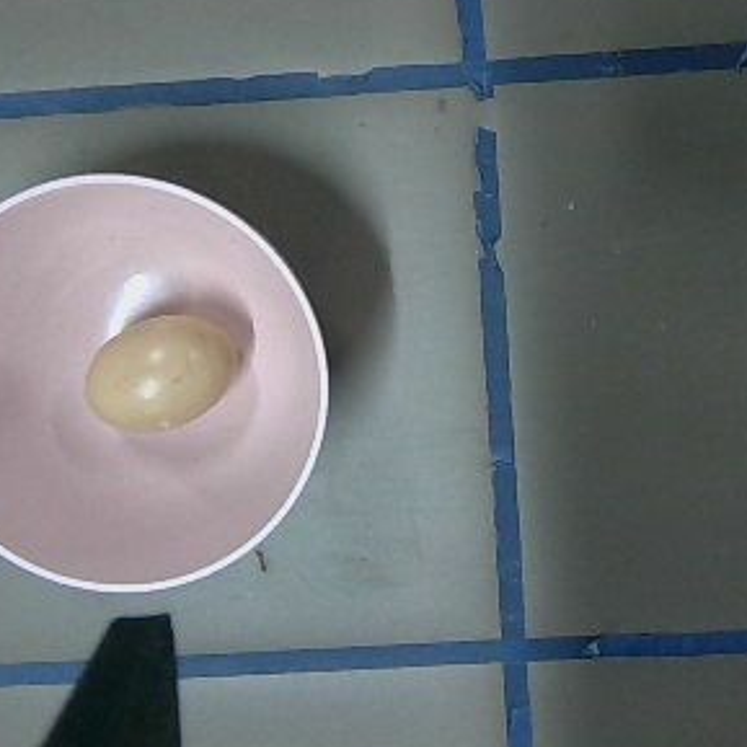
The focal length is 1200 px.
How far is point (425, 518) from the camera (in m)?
0.491
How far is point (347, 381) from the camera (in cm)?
48.7
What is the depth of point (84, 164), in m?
0.482
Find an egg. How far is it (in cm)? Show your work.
Location: (161, 370)
Opposite edges: (111, 422), (211, 322)
Size in the image = √((211 - 111)² + (422 - 322)²) = 141 px
Real size ≈ 5.2 cm
Distance from the camera = focal length · real size / size in the image = 1200 · 5.2 / 141 = 44.3 cm
